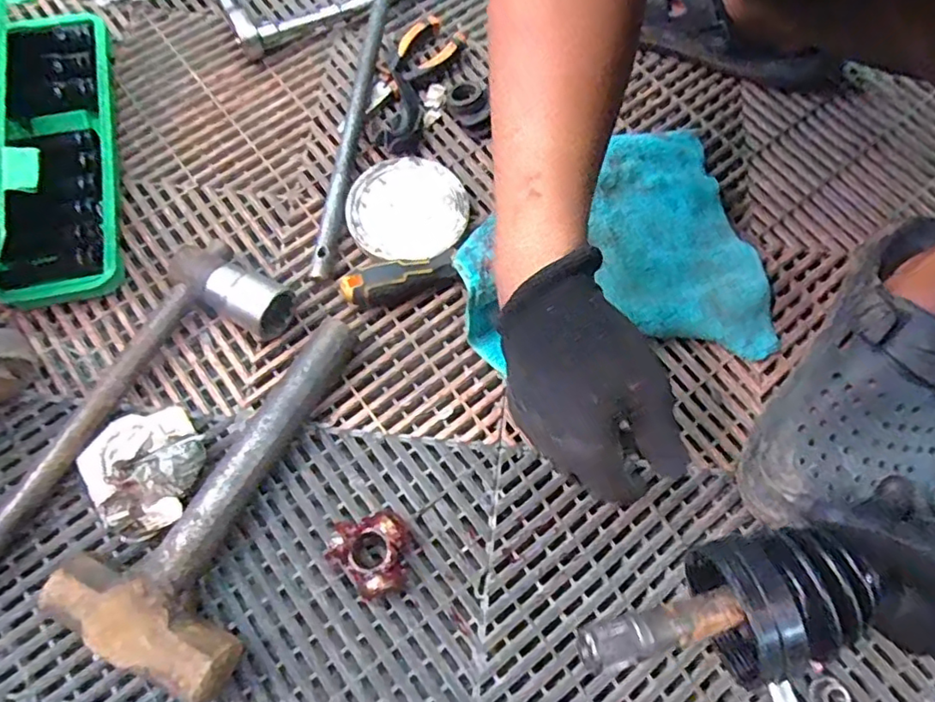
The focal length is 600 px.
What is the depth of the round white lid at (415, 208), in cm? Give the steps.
Endpoints: (344, 207), (470, 207)
Real size ≈ 10.9 cm
Apparent size = 470 − 344 = 126 px
Distance from the camera = focal length × real size / apparent size = 600 × 10.9 / 126 = 51.9 cm
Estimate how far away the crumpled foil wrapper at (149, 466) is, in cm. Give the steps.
Endpoints: (87, 495), (203, 437)
Real size ≈ 9.0 cm
Apparent size = √((203 − 87)² + (495 − 437)²) = 130 px
Distance from the camera = focal length × real size / apparent size = 600 × 9.0 / 130 = 41.5 cm
